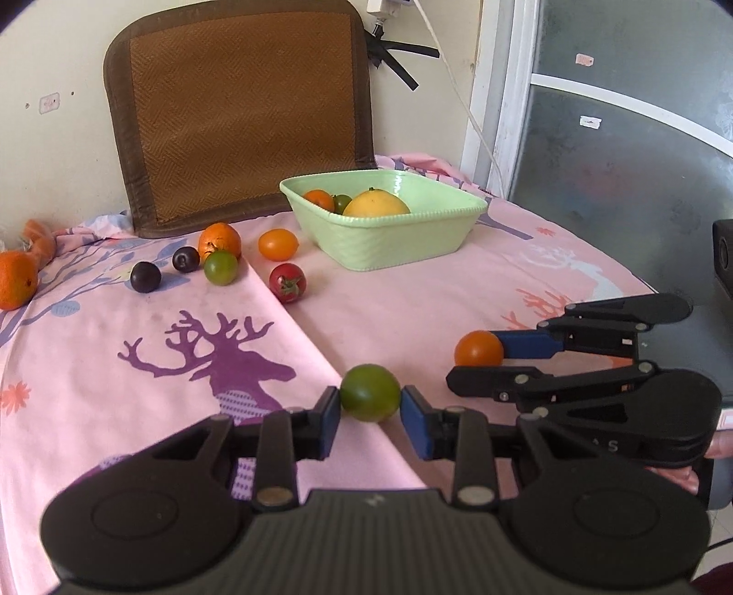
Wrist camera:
- what's the real distance the spot at (400, 148) to the green tomato near (370, 398)
- approximately 57 centimeters
- what's the real distance the spot at (134, 195) to the spot at (341, 196)
- approximately 30 centimeters
- what's the real distance the spot at (391, 338) to the spot at (558, 401)
- approximately 12 centimeters
- what's the real distance the spot at (116, 162) to the spot at (527, 142)
- approximately 70 centimeters
